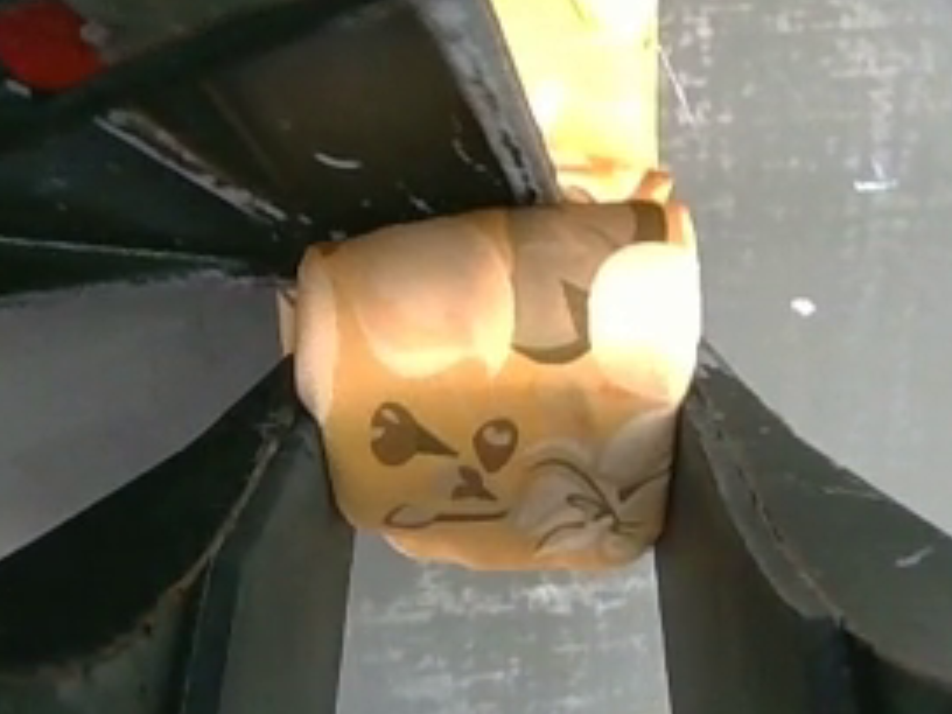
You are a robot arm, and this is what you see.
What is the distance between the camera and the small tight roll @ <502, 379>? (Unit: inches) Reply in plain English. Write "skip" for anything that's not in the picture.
4.6 inches, roughly.
